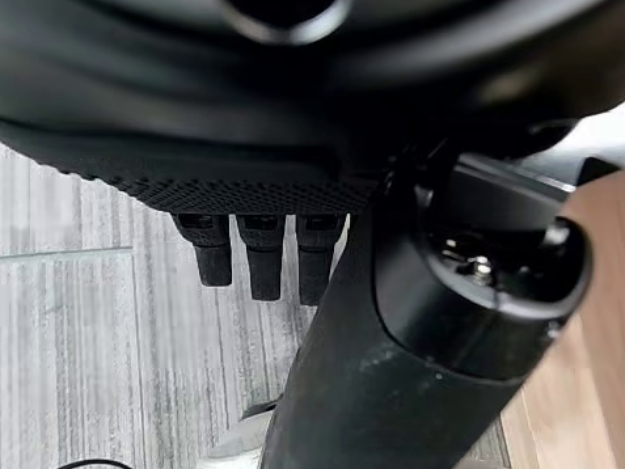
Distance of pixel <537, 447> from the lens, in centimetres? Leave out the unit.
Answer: 52
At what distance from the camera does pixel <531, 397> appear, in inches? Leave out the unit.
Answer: 21
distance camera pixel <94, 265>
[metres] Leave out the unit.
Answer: 0.60
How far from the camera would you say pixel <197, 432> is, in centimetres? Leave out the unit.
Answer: 55
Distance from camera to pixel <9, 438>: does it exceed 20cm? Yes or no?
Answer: Yes
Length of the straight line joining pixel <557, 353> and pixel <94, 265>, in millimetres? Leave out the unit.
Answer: 695
